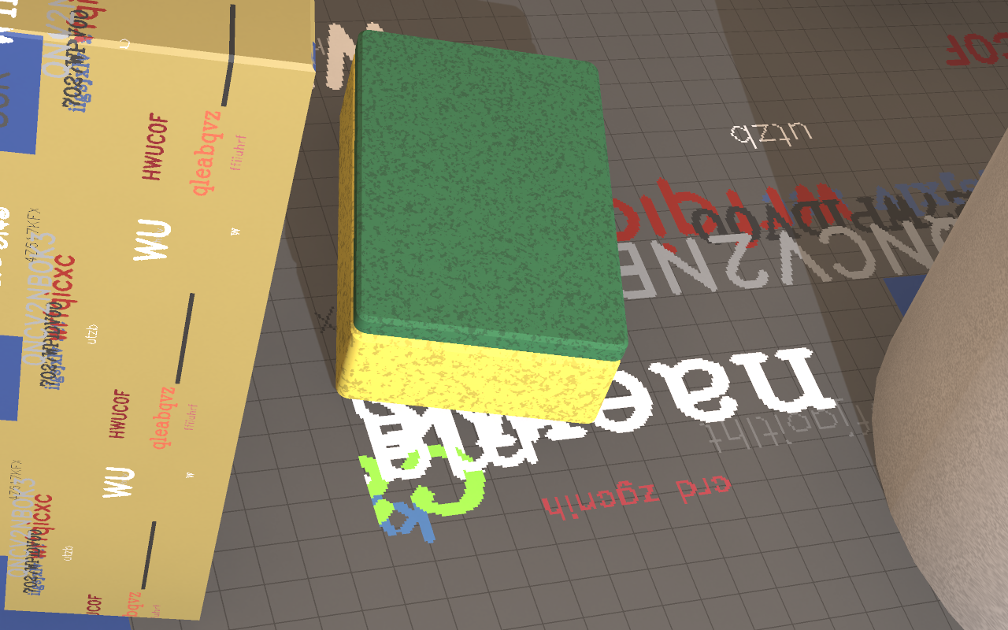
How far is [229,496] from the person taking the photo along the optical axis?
426 mm

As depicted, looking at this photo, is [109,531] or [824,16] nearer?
[109,531]

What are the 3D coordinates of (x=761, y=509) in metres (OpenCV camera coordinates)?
(0.061, 0.046, 0.458)

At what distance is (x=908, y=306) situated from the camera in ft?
1.69

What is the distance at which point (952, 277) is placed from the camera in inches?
17.52

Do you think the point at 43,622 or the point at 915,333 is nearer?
the point at 43,622

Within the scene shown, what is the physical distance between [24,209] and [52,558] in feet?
0.33

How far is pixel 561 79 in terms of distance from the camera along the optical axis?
494 mm

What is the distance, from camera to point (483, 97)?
0.48m

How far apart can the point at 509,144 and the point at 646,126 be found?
2.95 inches

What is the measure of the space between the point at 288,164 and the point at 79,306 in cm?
4.9

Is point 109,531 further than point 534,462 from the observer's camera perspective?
No

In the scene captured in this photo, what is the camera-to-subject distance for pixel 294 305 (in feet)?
1.53

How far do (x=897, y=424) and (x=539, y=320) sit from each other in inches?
3.72

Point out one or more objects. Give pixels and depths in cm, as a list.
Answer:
- sponge (476, 231): 45.2 cm

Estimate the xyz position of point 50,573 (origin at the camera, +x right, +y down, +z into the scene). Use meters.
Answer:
(-0.091, 0.052, 0.386)

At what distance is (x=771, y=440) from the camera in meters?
0.47

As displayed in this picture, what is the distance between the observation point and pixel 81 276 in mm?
318
